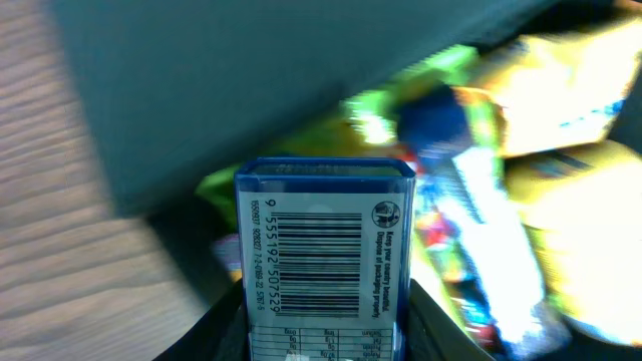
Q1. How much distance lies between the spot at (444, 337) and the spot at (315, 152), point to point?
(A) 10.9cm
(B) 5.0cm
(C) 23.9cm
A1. (A)

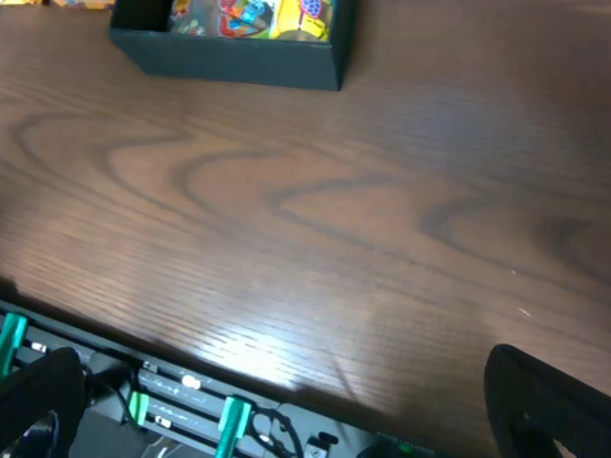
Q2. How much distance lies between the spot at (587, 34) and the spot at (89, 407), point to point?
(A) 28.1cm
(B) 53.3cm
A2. (B)

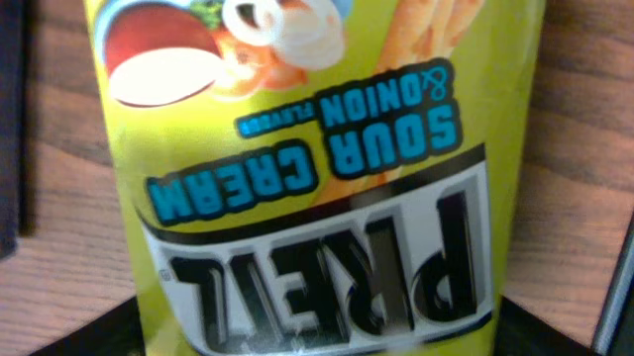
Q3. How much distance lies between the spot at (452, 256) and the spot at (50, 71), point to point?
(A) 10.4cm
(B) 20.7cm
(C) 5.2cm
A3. (A)

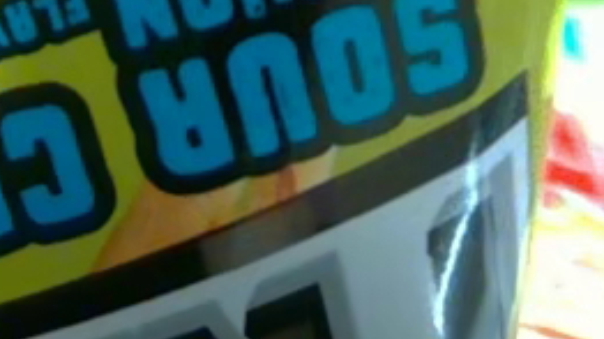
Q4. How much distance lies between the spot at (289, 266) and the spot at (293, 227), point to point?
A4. 0.3cm.

